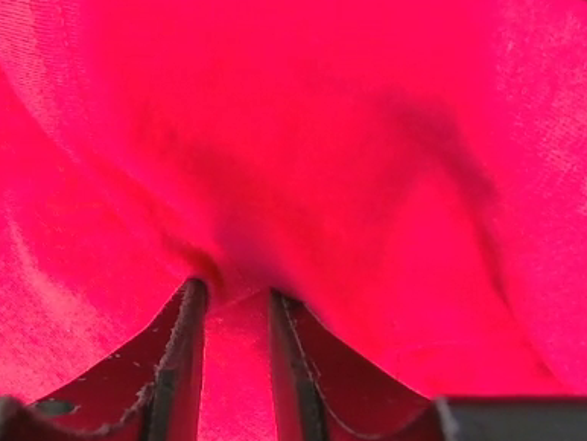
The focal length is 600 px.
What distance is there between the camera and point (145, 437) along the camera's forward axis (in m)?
0.074

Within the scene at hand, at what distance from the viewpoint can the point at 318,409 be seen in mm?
80

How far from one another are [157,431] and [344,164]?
0.070 meters

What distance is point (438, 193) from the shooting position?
13.4 cm

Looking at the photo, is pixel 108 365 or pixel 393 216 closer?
pixel 108 365

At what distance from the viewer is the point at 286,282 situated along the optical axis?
13.9 cm

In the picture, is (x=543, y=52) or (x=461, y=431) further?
(x=543, y=52)

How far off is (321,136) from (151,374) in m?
0.062

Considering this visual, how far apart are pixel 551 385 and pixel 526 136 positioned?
6.7 centimetres

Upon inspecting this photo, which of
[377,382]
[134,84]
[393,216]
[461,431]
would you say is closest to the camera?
[461,431]

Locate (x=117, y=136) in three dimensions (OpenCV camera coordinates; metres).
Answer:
(-0.036, -0.017, 0.118)

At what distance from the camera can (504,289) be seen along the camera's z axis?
142 mm

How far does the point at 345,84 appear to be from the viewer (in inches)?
4.82

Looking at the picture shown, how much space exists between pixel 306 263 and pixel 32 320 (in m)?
0.073

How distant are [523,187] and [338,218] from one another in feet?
0.128

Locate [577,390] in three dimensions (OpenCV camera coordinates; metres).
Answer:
(0.068, 0.041, 0.149)

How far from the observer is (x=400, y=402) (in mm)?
78

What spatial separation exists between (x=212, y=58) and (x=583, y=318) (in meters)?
0.100

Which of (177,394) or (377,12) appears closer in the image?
(177,394)

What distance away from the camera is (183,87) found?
0.383ft

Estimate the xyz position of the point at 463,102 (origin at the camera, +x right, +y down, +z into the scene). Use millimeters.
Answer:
(34, -24, 123)

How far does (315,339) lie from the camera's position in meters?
0.106

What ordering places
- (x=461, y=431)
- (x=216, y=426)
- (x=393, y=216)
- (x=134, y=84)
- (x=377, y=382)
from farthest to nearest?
(x=216, y=426) → (x=393, y=216) → (x=134, y=84) → (x=377, y=382) → (x=461, y=431)
